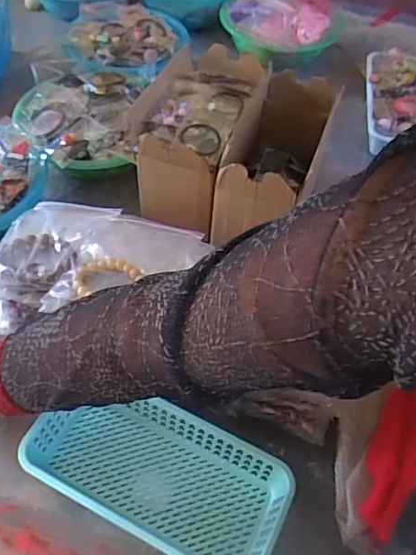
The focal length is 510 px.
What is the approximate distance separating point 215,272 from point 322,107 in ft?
1.695

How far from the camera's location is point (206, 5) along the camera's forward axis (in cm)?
108.8

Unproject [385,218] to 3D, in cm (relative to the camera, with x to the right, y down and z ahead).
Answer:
(7.6, -2.5, 22.2)

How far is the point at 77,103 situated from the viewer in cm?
79.9

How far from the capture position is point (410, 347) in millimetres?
209

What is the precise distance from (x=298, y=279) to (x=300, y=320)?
20 millimetres

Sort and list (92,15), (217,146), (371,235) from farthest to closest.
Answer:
1. (92,15)
2. (217,146)
3. (371,235)

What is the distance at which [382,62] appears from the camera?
0.966m

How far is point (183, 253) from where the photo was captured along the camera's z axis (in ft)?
1.902

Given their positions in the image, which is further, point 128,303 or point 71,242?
point 71,242

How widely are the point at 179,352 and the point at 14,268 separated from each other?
0.305 meters

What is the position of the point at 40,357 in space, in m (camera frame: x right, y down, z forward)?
(-0.138, 0.066, 0.420)

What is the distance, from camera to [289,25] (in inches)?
38.11

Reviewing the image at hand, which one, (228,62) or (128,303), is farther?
(228,62)

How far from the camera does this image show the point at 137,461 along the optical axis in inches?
21.99

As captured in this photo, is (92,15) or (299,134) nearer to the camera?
(299,134)

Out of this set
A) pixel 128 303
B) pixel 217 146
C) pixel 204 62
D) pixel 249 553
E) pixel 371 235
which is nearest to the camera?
pixel 371 235

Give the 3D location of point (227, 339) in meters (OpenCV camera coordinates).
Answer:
(0.011, 0.035, 0.293)

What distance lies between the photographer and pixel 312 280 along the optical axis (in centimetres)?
24.3

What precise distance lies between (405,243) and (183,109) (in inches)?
20.00

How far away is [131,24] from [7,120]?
32.6cm

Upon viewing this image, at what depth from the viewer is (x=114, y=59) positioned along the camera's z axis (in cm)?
88.9

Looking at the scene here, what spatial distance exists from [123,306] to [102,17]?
805 mm
